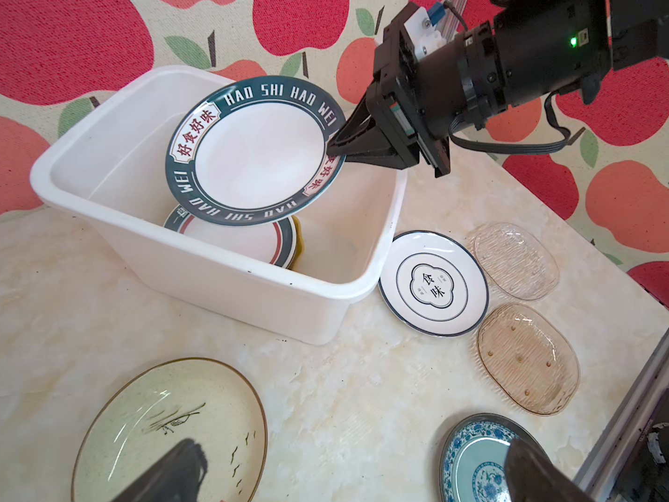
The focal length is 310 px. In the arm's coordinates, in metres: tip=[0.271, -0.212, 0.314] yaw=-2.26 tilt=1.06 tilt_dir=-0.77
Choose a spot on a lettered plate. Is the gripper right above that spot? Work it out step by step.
Lettered plate: pixel (255, 155)
Going straight down, the gripper lands at: (313, 485)
Offset right in the picture ≈ -0.080 m
Offset up in the picture ≈ 0.263 m
Picture right, in the arm's axes = (cos(yaw), sin(yaw)) = (cos(-2.26), sin(-2.26)) = (-0.636, -0.772)
Picture up, in the arm's axes = (-sin(yaw), cos(yaw)) = (0.772, -0.636)
Move = offset right · picture right + offset up · picture up = -0.080 · (-0.636, -0.772) + 0.263 · (0.772, -0.636) = (0.254, -0.106) m
Target = tip + move = (0.271, -0.212) + (0.254, -0.106) = (0.525, -0.318) m
Distance to move = √(0.254² + (-0.106)²) = 0.275 m
Lined up (within 0.02 m)? 0.275 ≥ 0.02, so no
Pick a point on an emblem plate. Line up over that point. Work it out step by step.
Emblem plate: pixel (432, 284)
Going straight down, the gripper lands at: (313, 485)
Offset right in the picture ≈ 0.174 m
Offset up in the picture ≈ 0.254 m
Picture right, in the arm's axes = (cos(yaw), sin(yaw)) = (cos(-2.26), sin(-2.26)) = (-0.636, -0.772)
Picture up, in the arm's axes = (-sin(yaw), cos(yaw)) = (0.772, -0.636)
Move = offset right · picture right + offset up · picture up = 0.174 · (-0.636, -0.772) + 0.254 · (0.772, -0.636) = (0.085, -0.296) m
Target = tip + move = (0.271, -0.212) + (0.085, -0.296) = (0.356, -0.508) m
Distance to move = √(0.085² + (-0.296)²) = 0.308 m
Already lined up (within 0.02 m)? 0.308 ≥ 0.02, so no
